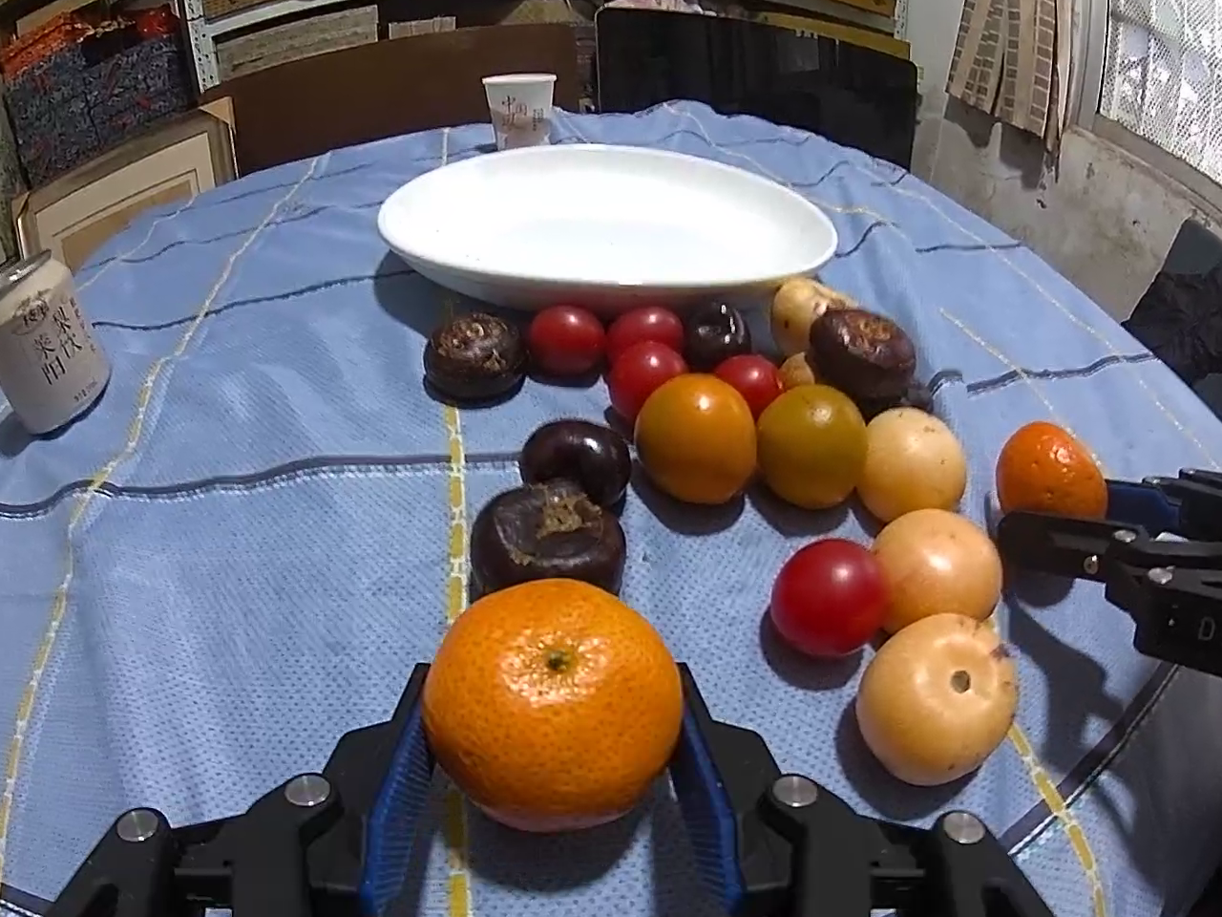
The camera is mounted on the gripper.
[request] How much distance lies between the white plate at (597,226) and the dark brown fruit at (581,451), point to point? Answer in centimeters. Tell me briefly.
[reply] I get 22.9 cm.
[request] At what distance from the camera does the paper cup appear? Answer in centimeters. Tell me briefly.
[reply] The paper cup sits about 44.9 cm away.
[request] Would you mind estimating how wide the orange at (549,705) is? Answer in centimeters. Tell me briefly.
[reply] It measures about 4.3 cm.
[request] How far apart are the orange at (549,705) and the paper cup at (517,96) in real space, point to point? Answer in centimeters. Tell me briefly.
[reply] About 57.4 cm.
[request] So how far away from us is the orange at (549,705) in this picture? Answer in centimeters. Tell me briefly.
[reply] It's roughly 8.8 cm from the lens.
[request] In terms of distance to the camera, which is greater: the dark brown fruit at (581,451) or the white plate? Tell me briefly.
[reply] the white plate
